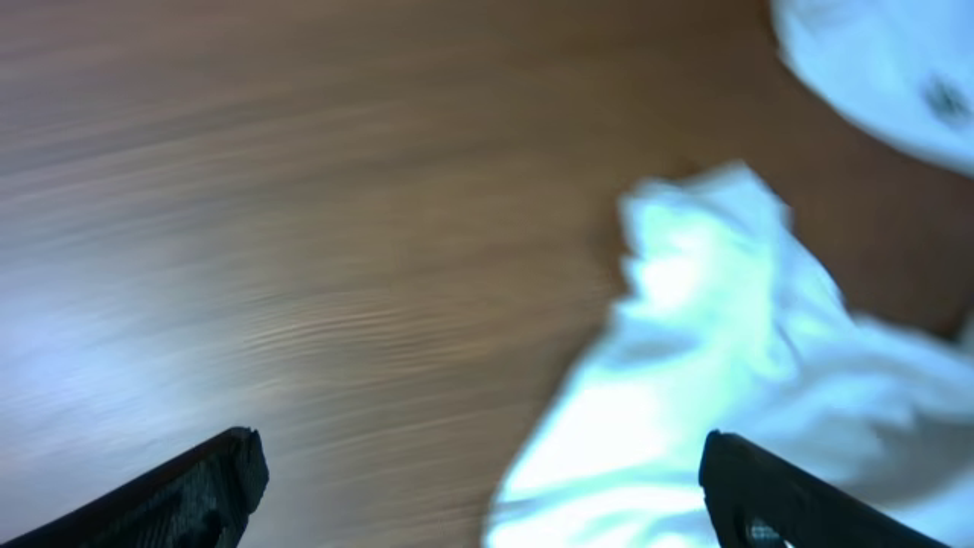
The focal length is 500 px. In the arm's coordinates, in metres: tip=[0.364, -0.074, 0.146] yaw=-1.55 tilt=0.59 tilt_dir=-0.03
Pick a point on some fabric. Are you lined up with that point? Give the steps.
Fabric: pixel (732, 350)
Going straight down, the gripper lands at: (473, 391)
Gap right in the image: about 0.135 m
Gap up in the image: about 0.021 m
Image right, in the arm's axes = (cos(yaw), sin(yaw)) = (cos(-1.55), sin(-1.55)) = (0.021, -1.000)
Image up, in the arm's axes = (-sin(yaw), cos(yaw)) = (1.000, 0.021)
Move = gap right * image right + gap up * image up = 0.135 * (0.021, -1.000) + 0.021 * (1.000, 0.021) = (0.024, -0.135) m
New position = tip + move = (0.364, -0.074) + (0.024, -0.135) = (0.388, -0.209) m
Length of the move = sqrt(0.024^2 + (-0.135)^2) = 0.137 m
Lined up (within 0.02 m)? 0.137 >= 0.02, so no
